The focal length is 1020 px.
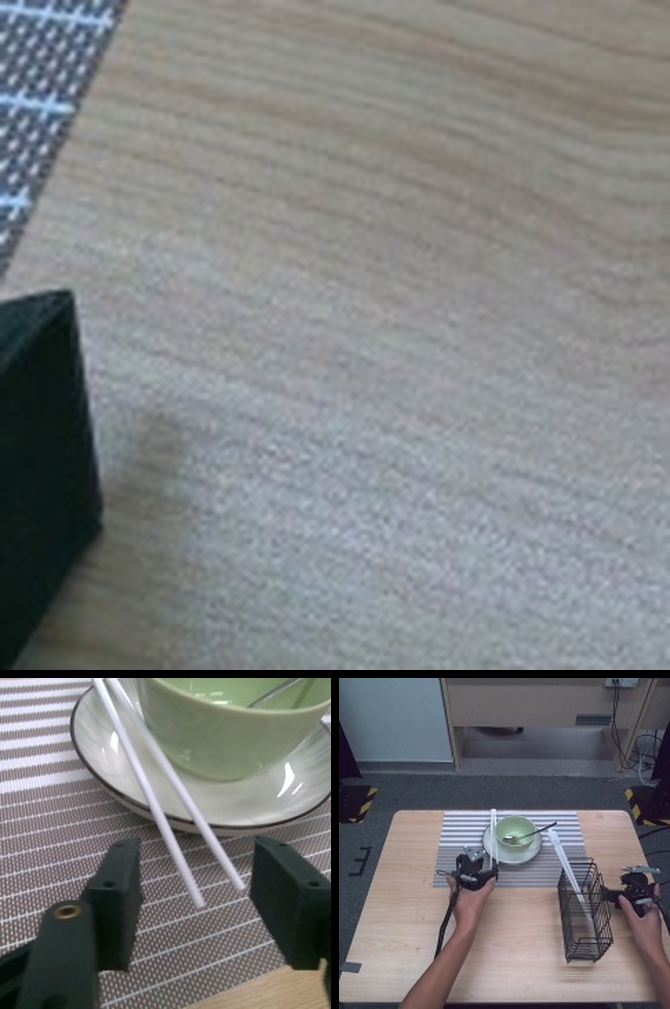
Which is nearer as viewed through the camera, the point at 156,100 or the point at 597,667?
the point at 597,667

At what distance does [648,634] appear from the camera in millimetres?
92

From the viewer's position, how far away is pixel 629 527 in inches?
3.78

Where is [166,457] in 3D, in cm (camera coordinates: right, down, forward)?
(-1.6, 1.2, 10.6)

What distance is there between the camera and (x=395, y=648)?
0.314 ft

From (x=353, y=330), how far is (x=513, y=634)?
3.4cm

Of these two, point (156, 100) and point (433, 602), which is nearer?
point (433, 602)

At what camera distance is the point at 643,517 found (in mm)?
96

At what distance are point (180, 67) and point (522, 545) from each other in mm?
68

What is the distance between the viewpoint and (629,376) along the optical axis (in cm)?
10.1

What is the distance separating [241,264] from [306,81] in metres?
0.024

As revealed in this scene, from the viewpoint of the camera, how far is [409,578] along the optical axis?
98 millimetres

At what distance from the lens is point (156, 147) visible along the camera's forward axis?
11.9cm

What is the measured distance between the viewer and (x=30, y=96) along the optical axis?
0.124 metres

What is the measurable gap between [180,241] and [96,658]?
4.3cm

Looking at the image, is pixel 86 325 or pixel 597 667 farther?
pixel 86 325

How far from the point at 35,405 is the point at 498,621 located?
0.045 metres

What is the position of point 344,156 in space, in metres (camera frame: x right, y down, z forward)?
(0.001, -0.020, 0.115)

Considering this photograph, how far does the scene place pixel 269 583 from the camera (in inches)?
3.93

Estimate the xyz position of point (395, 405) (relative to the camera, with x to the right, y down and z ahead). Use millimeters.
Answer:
(6, 7, 104)

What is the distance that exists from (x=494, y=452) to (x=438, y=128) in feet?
0.125
